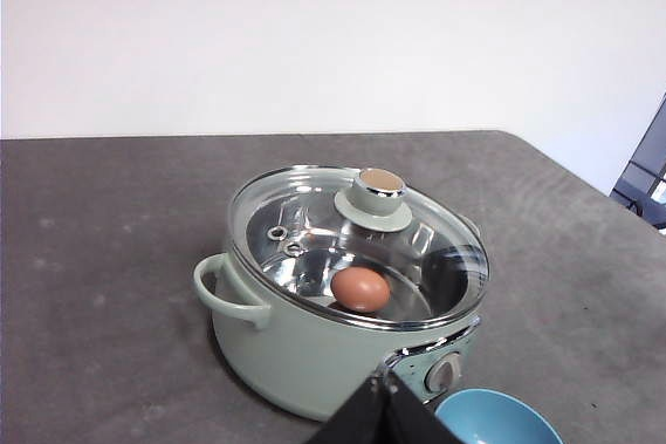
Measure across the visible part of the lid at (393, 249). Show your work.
Actual span ~ 24.0 cm
Opposite edges: (231, 241), (485, 254)
Span in the image = sqrt((485 - 231)**2 + (254 - 241)**2) = 254 px
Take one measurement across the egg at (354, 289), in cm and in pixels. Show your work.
Actual span ~ 5.8 cm
Opposite edges: (331, 289), (389, 289)
Span in the image = 389 - 331 = 58 px
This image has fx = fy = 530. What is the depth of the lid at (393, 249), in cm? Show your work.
Distance from the camera = focal length * actual span / span in the image = 530 * 24.0 / 254 = 50.1 cm
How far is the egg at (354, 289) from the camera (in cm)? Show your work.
Distance from the camera = focal length * actual span / span in the image = 530 * 5.8 / 58 = 53.0 cm
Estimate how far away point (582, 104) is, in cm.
132.0
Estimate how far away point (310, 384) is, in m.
0.436
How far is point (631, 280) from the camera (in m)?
0.817
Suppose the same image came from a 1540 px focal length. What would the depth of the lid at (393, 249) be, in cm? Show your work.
Distance from the camera = focal length * actual span / span in the image = 1540 * 24.0 / 254 = 145.5 cm
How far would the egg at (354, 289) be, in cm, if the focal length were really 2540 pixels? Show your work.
Distance from the camera = focal length * actual span / span in the image = 2540 * 5.8 / 58 = 254.0 cm
